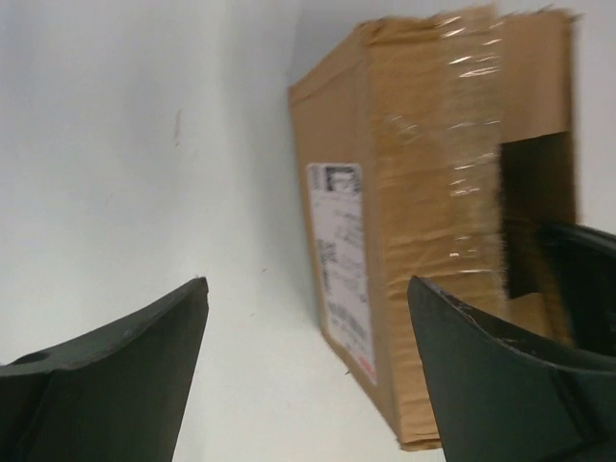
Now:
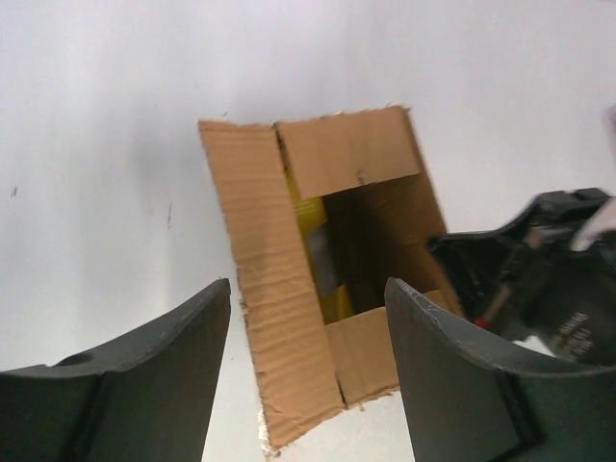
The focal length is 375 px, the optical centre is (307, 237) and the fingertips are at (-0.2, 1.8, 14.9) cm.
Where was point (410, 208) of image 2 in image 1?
[534, 182]
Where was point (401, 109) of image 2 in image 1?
[564, 17]
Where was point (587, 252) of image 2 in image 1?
out of view
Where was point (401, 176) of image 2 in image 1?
[538, 135]
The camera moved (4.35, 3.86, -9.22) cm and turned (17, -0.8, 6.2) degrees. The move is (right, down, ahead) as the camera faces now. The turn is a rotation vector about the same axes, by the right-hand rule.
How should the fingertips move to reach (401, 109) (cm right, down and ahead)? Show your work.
In image 1: (564, 17)
Lens distortion: small
Without the rotation = (564, 17) rotated by (-17, 0.8, -6.2) degrees = (523, 124)
Parallax in x = 523 − 401 = 122 px
Pixels from centre = 523 − 307 = 216 px
Depth = (focal length × move right − pixels from centre × move ahead) / parallax = (375 × 4.35 − 216 × (-9.22)) / 122 = (1631.25 − (-1991.52)) / 122 = 3622.77 / 122 = 29.7 cm
Right of the camera ≈ 7.6 cm
Down from the camera ≈ -10.3 cm
Offset = (right, down, depth) − fingertips = (7.6, -10.3, 29.7) − (-0.2, 1.8, 14.9) = (7.8, -12.1, 14.8) cm
If I closed now, would that point be between the fingertips? no
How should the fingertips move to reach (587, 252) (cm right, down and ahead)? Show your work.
In image 1: out of view, so can't triangulate
Depth by eye ≈ 16.5 cm
Right of the camera ≈ 12.6 cm
Down from the camera ≈ 0.6 cm
Offset = (right, down, depth) − fingertips = (12.6, 0.6, 16.5) − (-0.2, 1.8, 14.9) = (12.8, -1.2, 1.6) cm
If I closed now, would that point be between the fingertips? no
